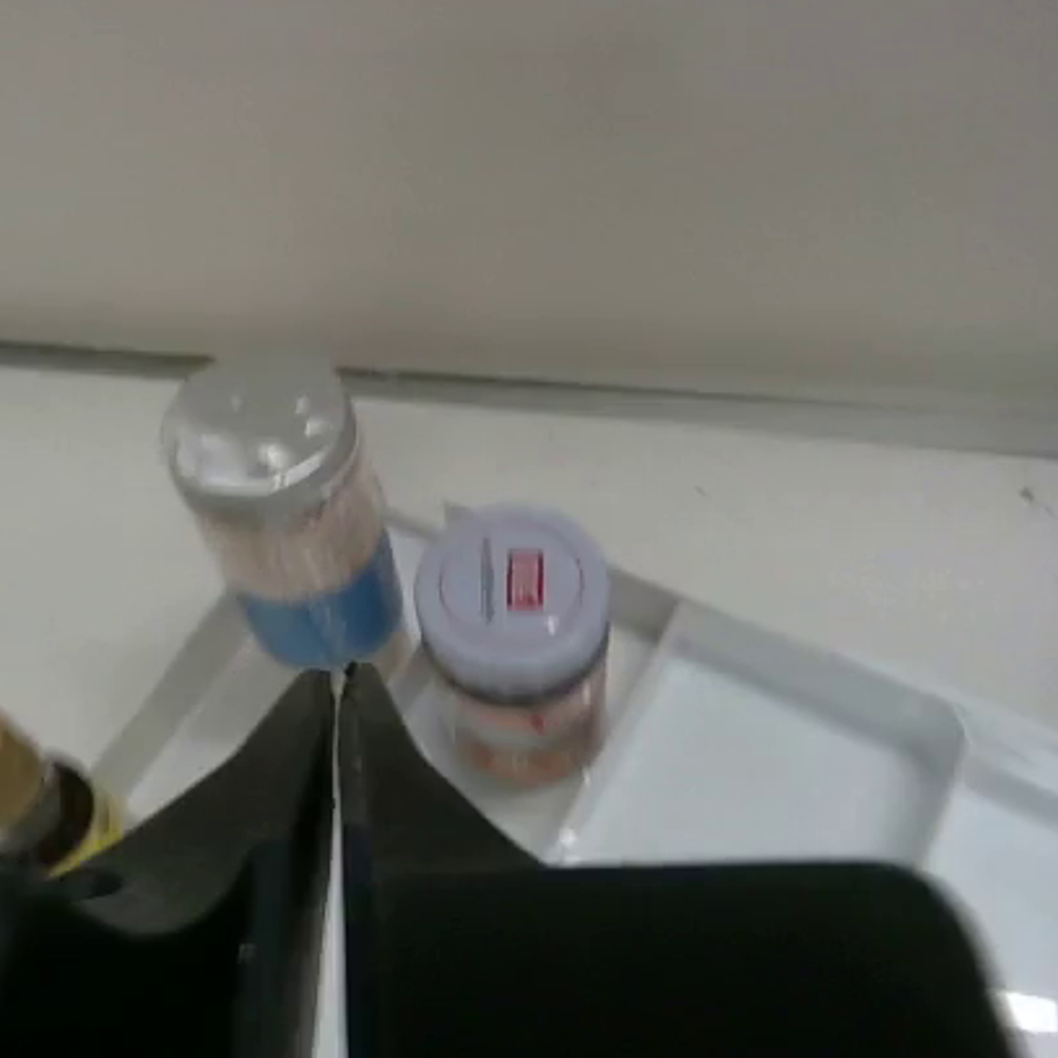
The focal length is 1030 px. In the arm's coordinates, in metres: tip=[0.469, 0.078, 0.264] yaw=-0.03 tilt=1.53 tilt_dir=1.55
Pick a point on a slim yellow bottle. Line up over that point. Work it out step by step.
Slim yellow bottle: at (35, 809)
Where the gripper would land: (469, 1046)
Error right in the picture ≈ -0.102 m
Error up in the picture ≈ 0.036 m
Picture right, in the arm's axes = (cos(yaw), sin(yaw)) = (cos(-0.03), sin(-0.03)) = (1.000, -0.030)
Picture up, in the arm's axes = (-sin(yaw), cos(yaw)) = (0.030, 1.000)
Move = error right × picture right + error up × picture up = -0.102 × (1.000, -0.030) + 0.036 × (0.030, 1.000) = (-0.101, 0.039) m
Goal = tip + move = (0.469, 0.078) + (-0.101, 0.039) = (0.368, 0.117) m
Length of the move = √((-0.101)² + 0.039²) = 0.108 m
Lined up before moving (within 0.02 m)? 0.108 ≥ 0.02, so no
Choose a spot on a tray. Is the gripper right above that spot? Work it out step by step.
Tray: at (755, 744)
Where the gripper would land: (469, 1046)
Error right in the picture ≈ 0.110 m
Error up in the picture ≈ 0.096 m
Picture right, in the arm's axes = (cos(yaw), sin(yaw)) = (cos(-0.03), sin(-0.03)) = (1.000, -0.030)
Picture up, in the arm's axes = (-sin(yaw), cos(yaw)) = (0.030, 1.000)
Move = error right × picture right + error up × picture up = 0.110 × (1.000, -0.030) + 0.096 × (0.030, 1.000) = (0.113, 0.093) m
Goal = tip + move = (0.469, 0.078) + (0.113, 0.093) = (0.582, 0.171) m
Length of the move = √(0.113² + 0.093²) = 0.146 m
Lined up (within 0.02 m)? 0.146 ≥ 0.02, so no
